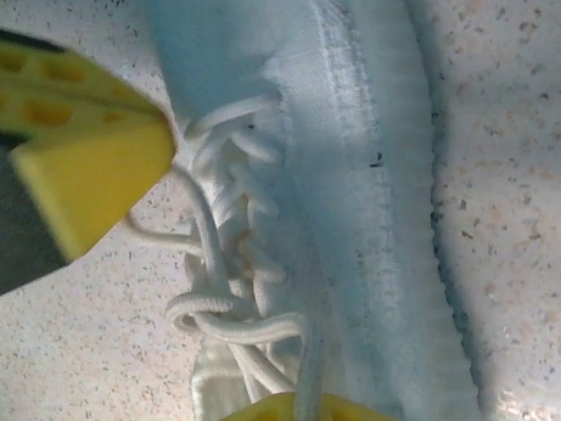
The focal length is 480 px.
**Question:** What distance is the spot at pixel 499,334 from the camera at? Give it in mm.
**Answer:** 155

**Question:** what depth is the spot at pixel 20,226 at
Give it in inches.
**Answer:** 4.4

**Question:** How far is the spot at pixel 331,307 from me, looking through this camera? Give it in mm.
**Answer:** 148

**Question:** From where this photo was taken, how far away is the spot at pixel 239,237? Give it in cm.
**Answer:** 14.3

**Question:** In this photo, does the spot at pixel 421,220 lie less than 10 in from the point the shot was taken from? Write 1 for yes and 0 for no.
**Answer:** 1

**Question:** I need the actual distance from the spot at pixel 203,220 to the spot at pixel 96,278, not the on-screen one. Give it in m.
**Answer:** 0.174

